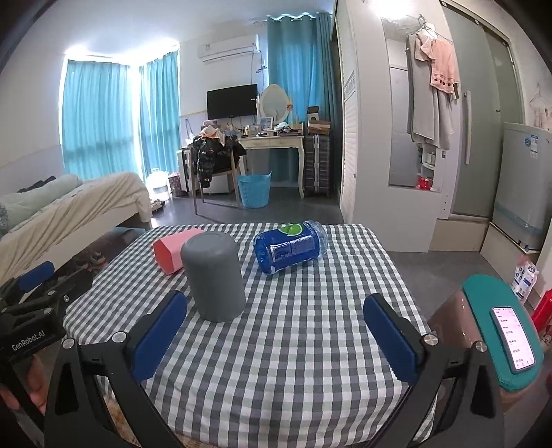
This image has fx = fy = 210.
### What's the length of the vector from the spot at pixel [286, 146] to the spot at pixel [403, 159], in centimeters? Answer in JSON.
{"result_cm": 141.7}

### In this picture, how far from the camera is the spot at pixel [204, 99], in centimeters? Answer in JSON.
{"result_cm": 249.3}

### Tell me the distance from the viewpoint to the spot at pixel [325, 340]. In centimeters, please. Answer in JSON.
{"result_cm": 21.9}

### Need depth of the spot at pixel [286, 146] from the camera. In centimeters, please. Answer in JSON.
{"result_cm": 220.3}

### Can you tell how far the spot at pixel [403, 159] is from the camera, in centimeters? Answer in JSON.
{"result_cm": 104.3}

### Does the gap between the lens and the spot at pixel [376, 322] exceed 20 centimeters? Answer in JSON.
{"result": false}

